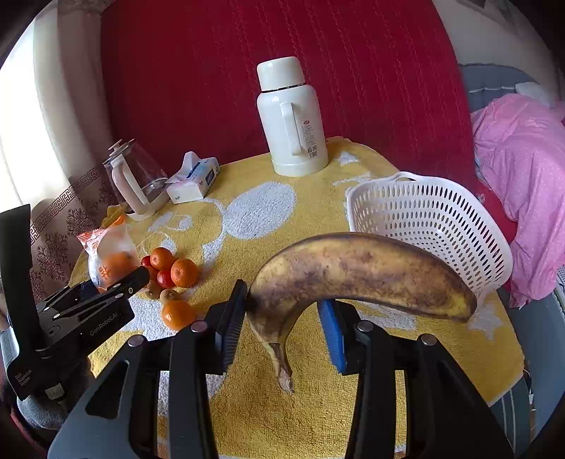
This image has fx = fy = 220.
Say which is more distant from the camera: the white basket at 434,226 or the brown-spotted banana at 360,272.

the white basket

the depth at the point at 212,300?

255 mm

What is the depth value of the white thermos at 293,120?

333 mm

The tissue box at 194,180 or the point at 381,242: which one is farther away from the camera?

the tissue box at 194,180

